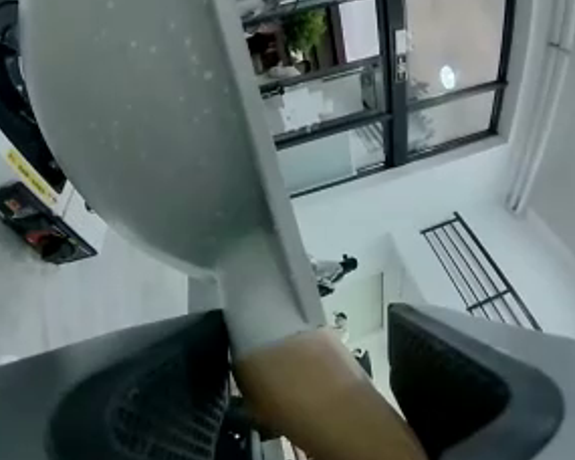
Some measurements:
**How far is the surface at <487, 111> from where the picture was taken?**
The image puts the surface at <487, 111> at a depth of 3.42 m.

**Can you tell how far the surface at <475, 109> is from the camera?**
Relative to the camera, the surface at <475, 109> sits at a depth of 3.37 m.

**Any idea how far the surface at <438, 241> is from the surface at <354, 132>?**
The real-world distance between the surface at <438, 241> and the surface at <354, 132> is approximately 2.12 m.

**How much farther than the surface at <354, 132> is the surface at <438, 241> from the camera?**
Subtracting the depth of the surface at <354, 132> from that of the surface at <438, 241> gives 0.81 m.

